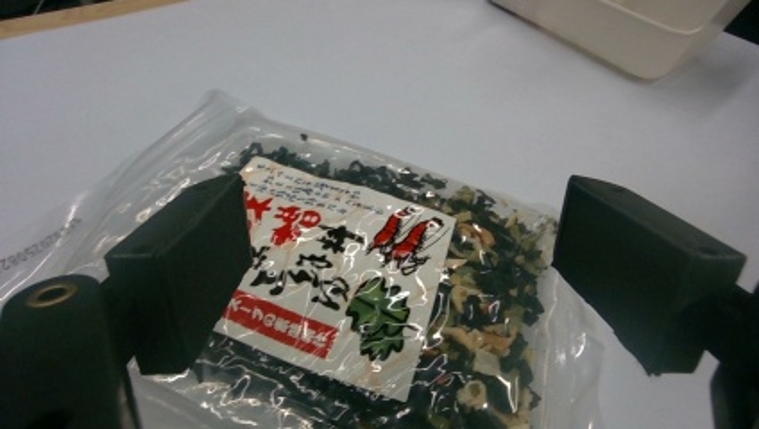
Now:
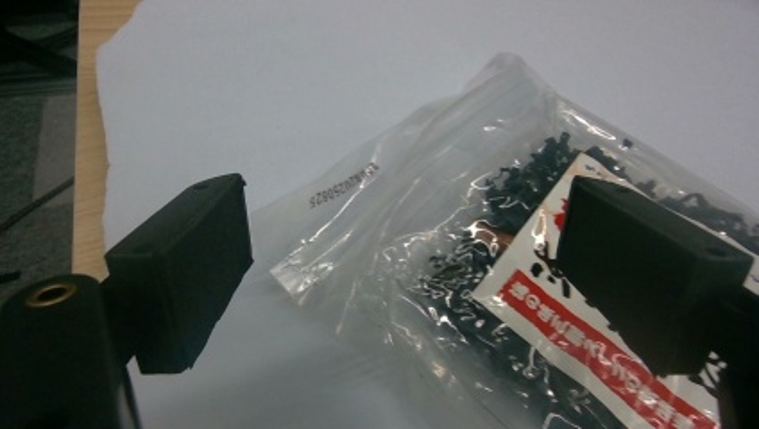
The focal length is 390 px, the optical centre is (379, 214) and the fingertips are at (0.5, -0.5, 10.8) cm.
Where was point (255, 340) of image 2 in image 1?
out of view
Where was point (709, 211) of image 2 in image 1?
[364, 172]
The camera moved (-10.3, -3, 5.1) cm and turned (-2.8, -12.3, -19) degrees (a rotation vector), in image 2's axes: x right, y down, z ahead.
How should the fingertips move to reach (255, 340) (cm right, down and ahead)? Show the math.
In image 1: out of view, so can't triangulate
Depth by eye ≈ 13.1 cm
Right of the camera = (x - centre x) * depth / focal length = (255 - 379) * 13.1 / 390 = -4.2 cm
Down from the camera = (y - centre y) * depth / focal length = (340 - 214) * 13.1 / 390 = 4.2 cm
Offset = (right, down, depth) - fingertips = (-4.2, 4.2, 13.1) - (0.5, -0.5, 10.8) = (-4.7, 4.7, 2.3) cm
Between the fingers? no
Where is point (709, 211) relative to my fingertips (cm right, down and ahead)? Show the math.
In image 1: (364, 172)
Lens distortion: small
With the camera's turn undone = (364, 172) rotated by (2.8, 12.3, 19) degrees = (465, 163)
Disparity in x = 465 - 709 = -244 px
Pixels from centre = 465 - 379 = 86 px
Depth = (focal length * move right - pixels from centre * move ahead) / disparity = (390 * (-10.3) - 86 * 5.1) / (-244) = (-4017 - 438.6) / (-244) = -4455.6 / (-244) = 18.3 cm
Right of the camera ≈ 15.7 cm
Down from the camera ≈ -0.2 cm
Offset = (right, down, depth) - fingertips = (15.7, -0.2, 18.3) - (0.5, -0.5, 10.8) = (15.2, 0.3, 7.5) cm
Between the fingers? no
